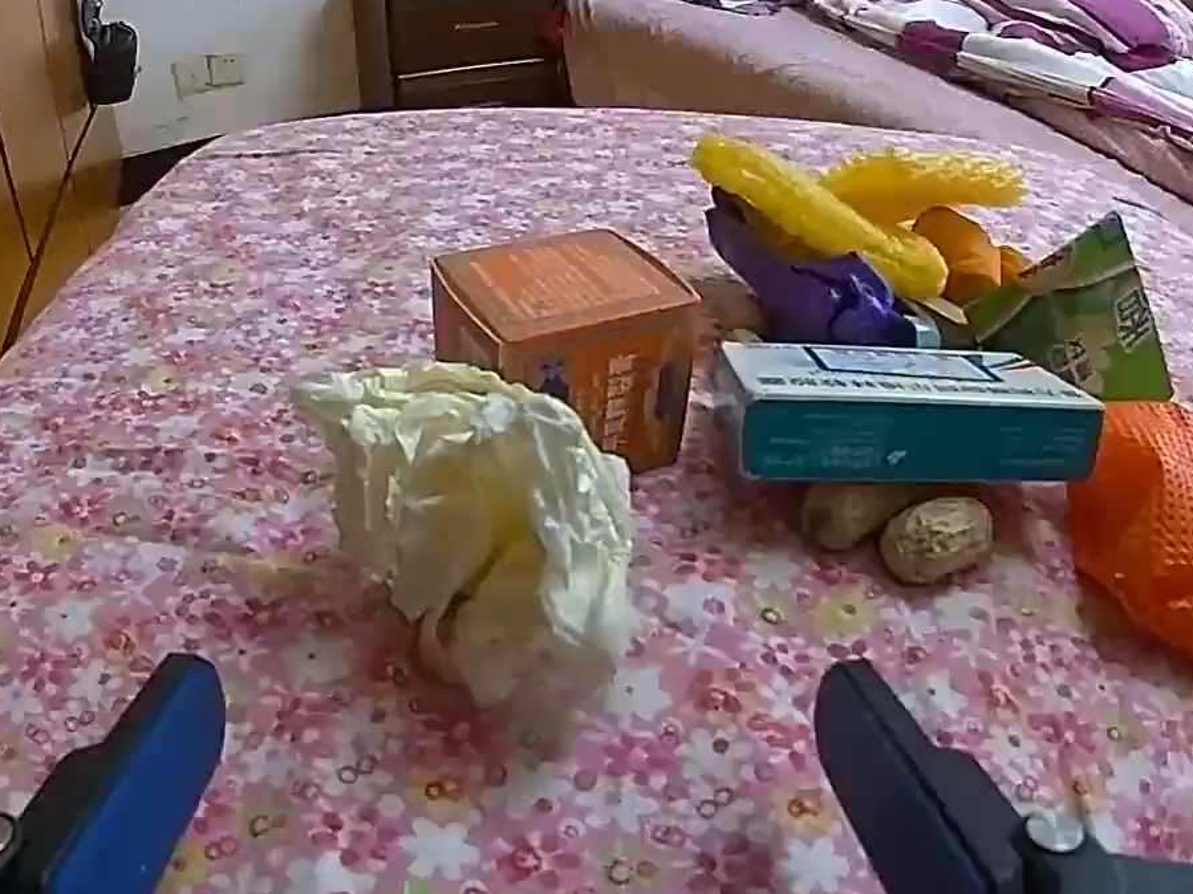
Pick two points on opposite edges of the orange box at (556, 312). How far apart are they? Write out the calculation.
Actual size: about 6.3 cm
Edges: (452, 252), (690, 389)
Size in the image = sqrt((690 - 452)^2 + (389 - 252)^2) = 275 px
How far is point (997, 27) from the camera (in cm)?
127.5
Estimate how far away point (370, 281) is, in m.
0.27
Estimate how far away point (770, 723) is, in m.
0.14
